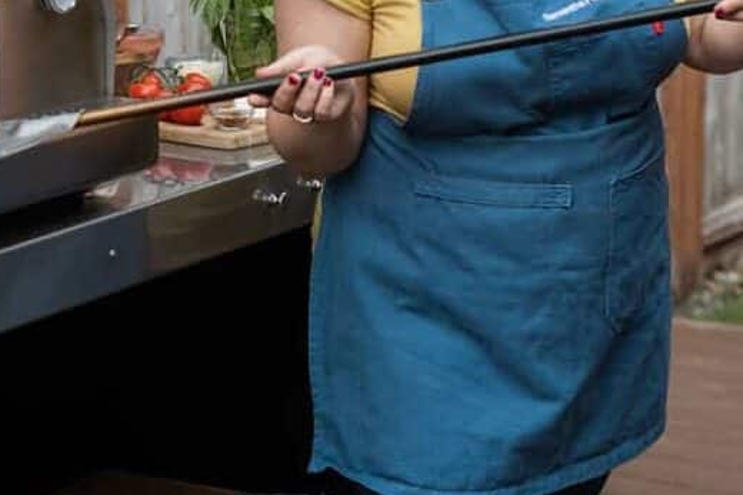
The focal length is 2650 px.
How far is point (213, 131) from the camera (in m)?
3.688
